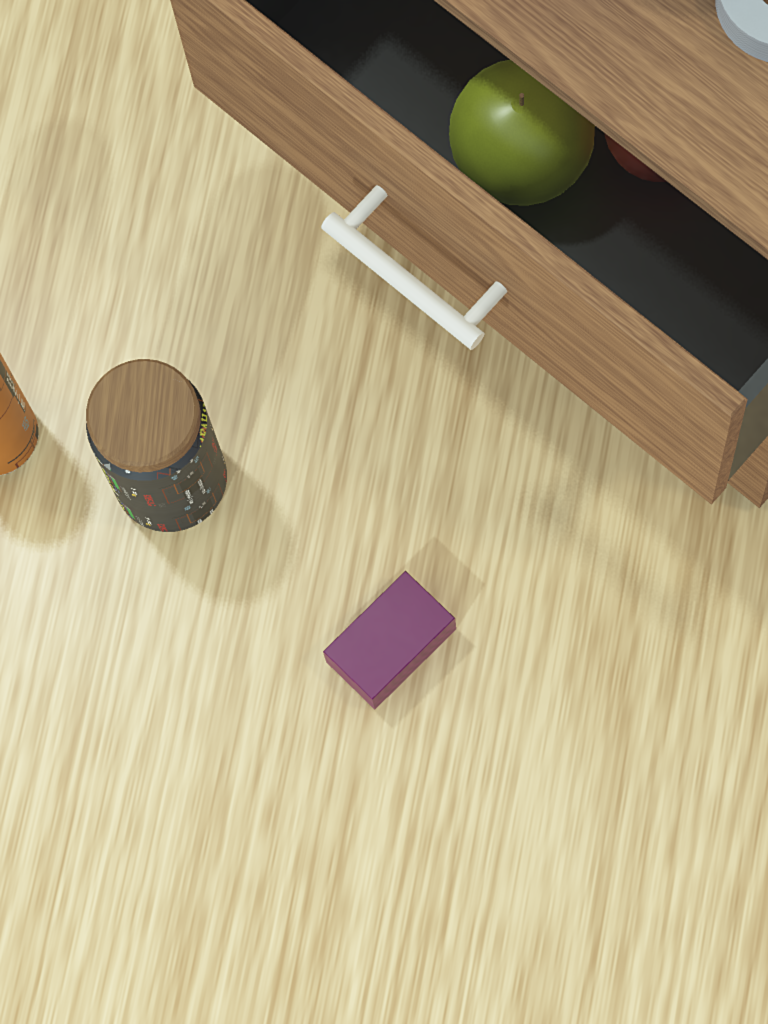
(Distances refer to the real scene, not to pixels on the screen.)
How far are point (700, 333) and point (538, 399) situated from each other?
195mm

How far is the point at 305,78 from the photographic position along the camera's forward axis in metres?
1.338

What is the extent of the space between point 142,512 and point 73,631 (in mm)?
86

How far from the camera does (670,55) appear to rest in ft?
4.319

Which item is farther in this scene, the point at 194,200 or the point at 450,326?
the point at 194,200

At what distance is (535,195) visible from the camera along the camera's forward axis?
56.21 inches

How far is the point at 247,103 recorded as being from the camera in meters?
1.448

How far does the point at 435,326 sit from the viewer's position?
163.7cm

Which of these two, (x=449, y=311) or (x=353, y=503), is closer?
(x=449, y=311)

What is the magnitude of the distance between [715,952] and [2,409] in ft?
1.654

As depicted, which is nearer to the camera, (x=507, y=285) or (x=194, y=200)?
(x=507, y=285)

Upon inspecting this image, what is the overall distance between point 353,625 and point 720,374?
268 mm

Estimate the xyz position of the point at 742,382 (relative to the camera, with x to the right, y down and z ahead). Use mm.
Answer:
(189, -68, 1434)

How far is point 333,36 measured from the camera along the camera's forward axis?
1502mm

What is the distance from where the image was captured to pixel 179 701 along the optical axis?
158.0 centimetres

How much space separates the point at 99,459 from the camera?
4.945ft

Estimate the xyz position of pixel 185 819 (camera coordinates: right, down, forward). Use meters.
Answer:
(-0.114, 0.177, 1.560)

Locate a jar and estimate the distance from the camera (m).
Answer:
(156, 445), 1.487 m
